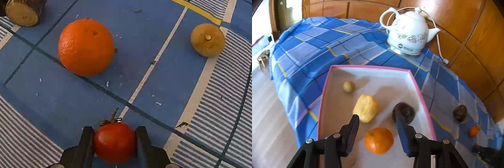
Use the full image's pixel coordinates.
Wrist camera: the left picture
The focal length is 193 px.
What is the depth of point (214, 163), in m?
0.110
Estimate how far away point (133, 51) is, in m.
0.148
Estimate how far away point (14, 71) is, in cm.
14.9
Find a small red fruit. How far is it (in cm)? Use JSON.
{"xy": [115, 142], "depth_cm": 10.6}
